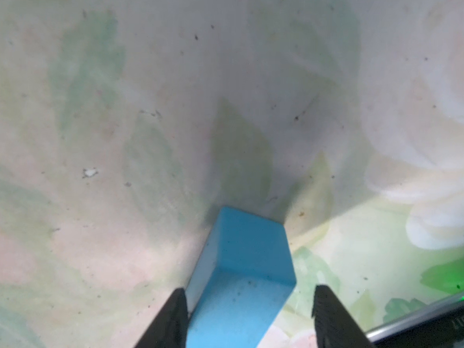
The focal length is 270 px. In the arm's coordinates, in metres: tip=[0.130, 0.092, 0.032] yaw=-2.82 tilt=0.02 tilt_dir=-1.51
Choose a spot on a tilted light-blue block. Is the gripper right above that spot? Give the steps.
Tilted light-blue block: at (240, 290)
Spot straight below the gripper: (245, 293)
Gap right in the picture ≈ -0.002 m
Gap up in the picture ≈ 0.011 m
Picture right, in the arm's axes = (cos(yaw), sin(yaw)) = (cos(-2.82), sin(-2.82)) = (-0.949, -0.316)
Picture up, in the arm's axes = (-sin(yaw), cos(yaw)) = (0.316, -0.949)
Move = gap right × picture right + gap up × picture up = -0.002 × (-0.949, -0.316) + 0.011 × (0.316, -0.949) = (0.005, -0.010) m
Goal = tip + move = (0.130, 0.092) + (0.005, -0.010) = (0.135, 0.082) m
Length of the move = √(0.005² + (-0.010)²) = 0.011 m
Lined up (within 0.02 m)? 0.011 < 0.02, so yes
